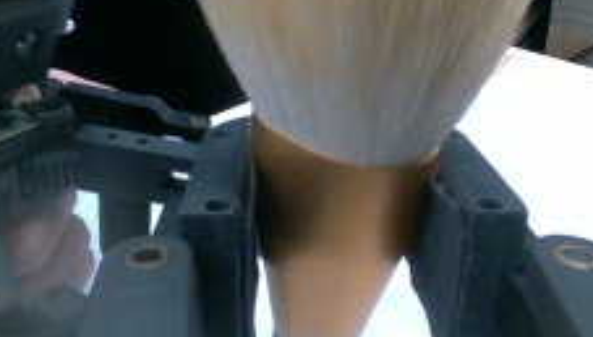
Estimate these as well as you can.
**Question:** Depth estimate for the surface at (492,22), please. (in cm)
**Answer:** Approximately 6.5 centimetres.

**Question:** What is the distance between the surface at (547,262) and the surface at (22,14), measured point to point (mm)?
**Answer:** It comes to 156 millimetres.

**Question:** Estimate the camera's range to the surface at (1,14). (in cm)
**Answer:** The camera is 15.7 centimetres from the surface at (1,14).

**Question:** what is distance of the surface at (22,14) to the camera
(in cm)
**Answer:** Roughly 16.2 centimetres from the viewpoint.

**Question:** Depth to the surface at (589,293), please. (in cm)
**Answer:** That's 6.3 centimetres.

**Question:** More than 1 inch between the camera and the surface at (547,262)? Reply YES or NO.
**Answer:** YES

